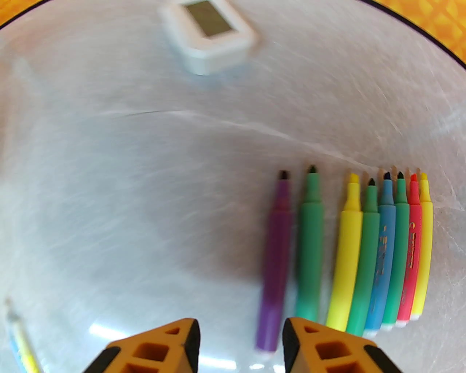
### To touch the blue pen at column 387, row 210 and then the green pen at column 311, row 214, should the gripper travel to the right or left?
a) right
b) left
b)

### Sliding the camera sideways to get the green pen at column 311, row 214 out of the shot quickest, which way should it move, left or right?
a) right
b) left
b)

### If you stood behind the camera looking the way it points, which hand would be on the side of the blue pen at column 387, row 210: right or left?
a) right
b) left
a)

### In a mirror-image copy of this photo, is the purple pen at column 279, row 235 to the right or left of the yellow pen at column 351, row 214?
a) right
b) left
a)

